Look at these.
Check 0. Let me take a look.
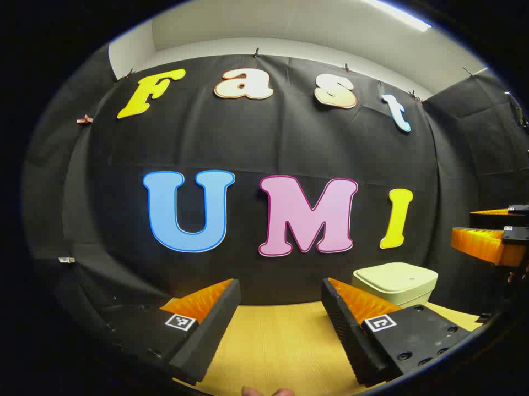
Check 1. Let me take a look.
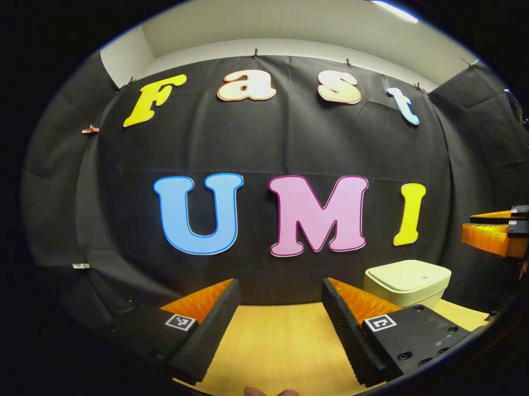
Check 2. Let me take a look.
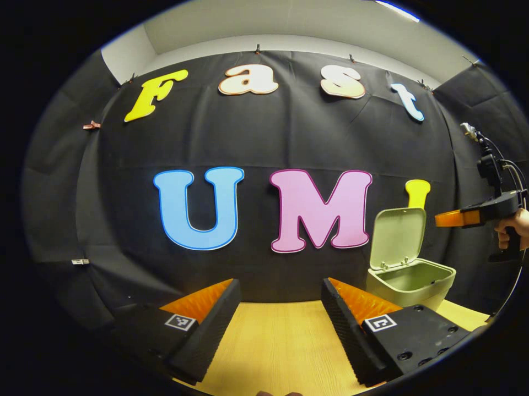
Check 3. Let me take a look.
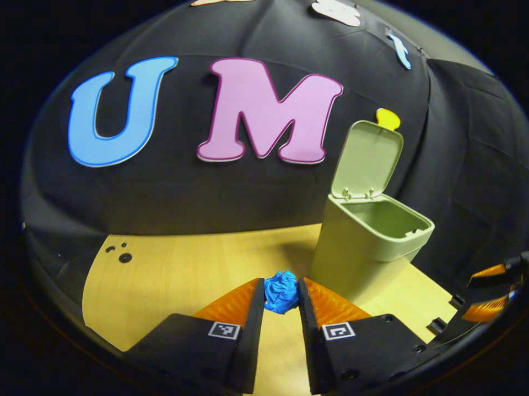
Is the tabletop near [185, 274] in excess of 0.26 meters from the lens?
Yes

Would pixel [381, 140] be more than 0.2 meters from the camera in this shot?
Yes

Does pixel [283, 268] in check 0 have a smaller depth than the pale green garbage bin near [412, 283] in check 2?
No

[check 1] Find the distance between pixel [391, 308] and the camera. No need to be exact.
0.06 meters

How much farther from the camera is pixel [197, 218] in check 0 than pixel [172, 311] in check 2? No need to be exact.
0.47 meters

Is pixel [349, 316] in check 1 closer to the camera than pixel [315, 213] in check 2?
Yes

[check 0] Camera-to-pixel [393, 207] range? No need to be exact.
0.61 meters

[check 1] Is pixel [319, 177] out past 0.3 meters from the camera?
Yes

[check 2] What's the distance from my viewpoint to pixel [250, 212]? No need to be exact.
0.57 meters

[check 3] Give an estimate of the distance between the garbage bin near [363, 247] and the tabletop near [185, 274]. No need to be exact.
0.45 meters

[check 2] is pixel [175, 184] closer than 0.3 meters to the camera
No

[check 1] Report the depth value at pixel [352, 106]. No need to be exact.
0.58 meters

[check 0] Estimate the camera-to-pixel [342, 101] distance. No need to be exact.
0.60 meters

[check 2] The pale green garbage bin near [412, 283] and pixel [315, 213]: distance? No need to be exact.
0.44 meters

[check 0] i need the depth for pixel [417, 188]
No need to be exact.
0.63 meters

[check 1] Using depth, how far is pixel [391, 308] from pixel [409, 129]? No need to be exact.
0.89 meters

